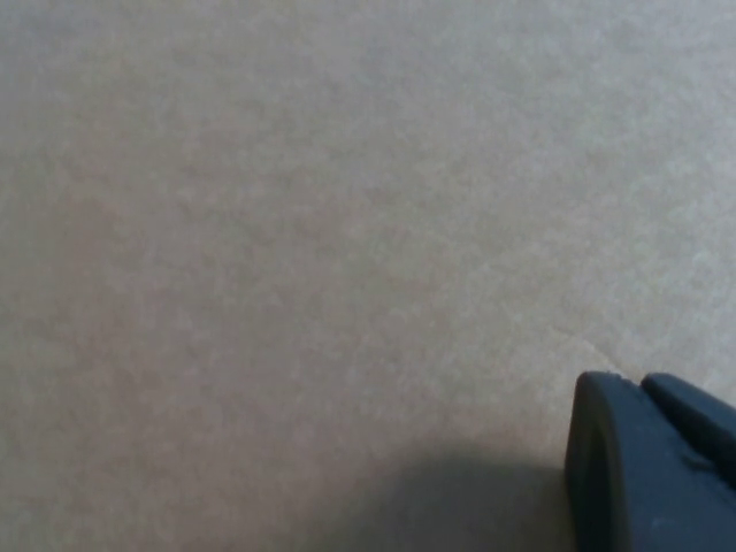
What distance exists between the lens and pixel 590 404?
0.340 feet

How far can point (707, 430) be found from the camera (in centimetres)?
9.1

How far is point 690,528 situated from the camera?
0.223 feet

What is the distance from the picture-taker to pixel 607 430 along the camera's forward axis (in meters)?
0.09

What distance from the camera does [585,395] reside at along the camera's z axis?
0.11 metres

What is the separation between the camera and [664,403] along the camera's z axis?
10.2 centimetres

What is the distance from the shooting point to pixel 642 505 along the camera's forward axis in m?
0.07

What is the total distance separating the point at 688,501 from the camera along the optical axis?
0.244ft
